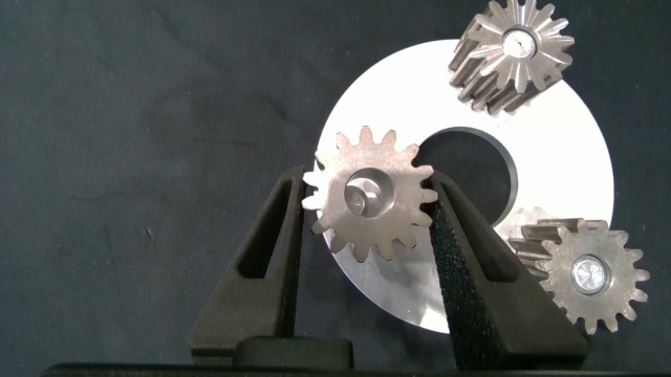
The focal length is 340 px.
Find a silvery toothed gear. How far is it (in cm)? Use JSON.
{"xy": [369, 197], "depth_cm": 12.0}
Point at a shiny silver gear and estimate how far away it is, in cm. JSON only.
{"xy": [571, 251], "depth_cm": 12.4}
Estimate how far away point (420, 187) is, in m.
0.107
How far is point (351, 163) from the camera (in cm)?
10.7
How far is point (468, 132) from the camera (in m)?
0.163
